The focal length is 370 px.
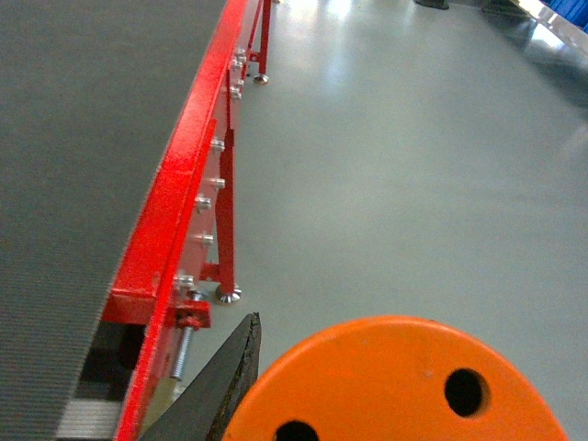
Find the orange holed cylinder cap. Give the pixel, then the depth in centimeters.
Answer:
(395, 386), 6.1 centimeters

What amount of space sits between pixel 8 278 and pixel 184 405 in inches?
9.77

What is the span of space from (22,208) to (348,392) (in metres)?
0.32

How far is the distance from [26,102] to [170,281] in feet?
0.92

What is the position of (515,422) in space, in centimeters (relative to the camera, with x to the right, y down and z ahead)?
(3.6, 3.3, 6.1)

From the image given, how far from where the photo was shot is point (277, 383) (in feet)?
0.21

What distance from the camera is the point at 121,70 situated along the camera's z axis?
44.1cm

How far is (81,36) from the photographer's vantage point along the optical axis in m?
0.49

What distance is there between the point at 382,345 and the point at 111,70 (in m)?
0.49

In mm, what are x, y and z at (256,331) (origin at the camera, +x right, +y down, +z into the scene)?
(-11, 27, 96)

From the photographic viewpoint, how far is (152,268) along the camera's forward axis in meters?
0.26

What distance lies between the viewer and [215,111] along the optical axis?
0.42 m

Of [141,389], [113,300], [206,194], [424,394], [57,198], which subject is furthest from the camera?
[206,194]

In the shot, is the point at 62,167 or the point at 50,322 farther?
the point at 62,167

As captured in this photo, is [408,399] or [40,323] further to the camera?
[40,323]

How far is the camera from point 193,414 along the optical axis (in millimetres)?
67

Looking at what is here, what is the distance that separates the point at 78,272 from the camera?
255 millimetres

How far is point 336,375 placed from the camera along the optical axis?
2.48 inches
